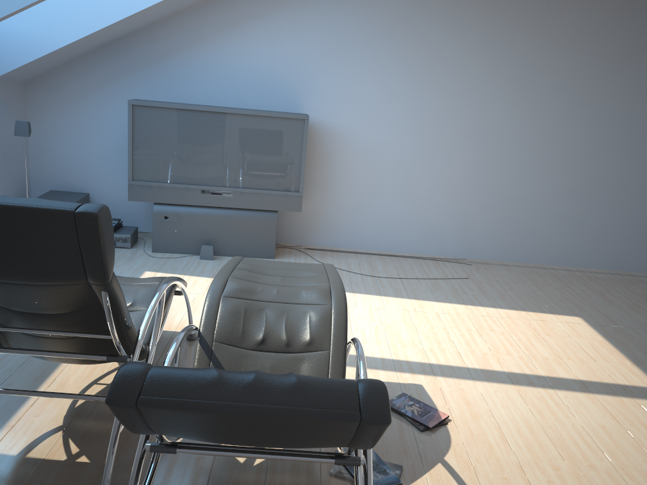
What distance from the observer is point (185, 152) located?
544cm

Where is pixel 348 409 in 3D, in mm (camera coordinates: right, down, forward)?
(64, 436, 1481)

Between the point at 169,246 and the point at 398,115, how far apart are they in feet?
8.76

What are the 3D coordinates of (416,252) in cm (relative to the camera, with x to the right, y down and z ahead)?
(102, 11, 626)

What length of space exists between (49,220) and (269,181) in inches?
146

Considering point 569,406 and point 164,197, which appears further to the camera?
point 164,197

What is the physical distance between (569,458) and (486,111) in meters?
3.86

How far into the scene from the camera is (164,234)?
18.3ft

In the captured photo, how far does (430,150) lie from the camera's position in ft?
19.6

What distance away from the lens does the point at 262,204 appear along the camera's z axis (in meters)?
5.64

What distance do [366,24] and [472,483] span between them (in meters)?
4.43

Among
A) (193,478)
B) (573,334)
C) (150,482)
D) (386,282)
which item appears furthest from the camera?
(386,282)

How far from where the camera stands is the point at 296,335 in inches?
108

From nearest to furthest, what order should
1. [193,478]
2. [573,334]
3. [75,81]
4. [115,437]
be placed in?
[115,437] < [193,478] < [573,334] < [75,81]

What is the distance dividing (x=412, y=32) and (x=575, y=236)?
2823 mm

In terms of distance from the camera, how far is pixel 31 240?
2.00 m

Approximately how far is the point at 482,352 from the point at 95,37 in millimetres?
4300

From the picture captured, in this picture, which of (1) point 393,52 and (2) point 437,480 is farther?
(1) point 393,52

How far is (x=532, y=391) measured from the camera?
11.7 feet

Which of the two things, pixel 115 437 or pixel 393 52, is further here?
pixel 393 52

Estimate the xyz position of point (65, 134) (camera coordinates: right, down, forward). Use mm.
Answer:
(-2660, -1117, 5859)

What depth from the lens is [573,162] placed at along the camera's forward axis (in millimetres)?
6020

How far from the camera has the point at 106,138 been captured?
19.3 feet
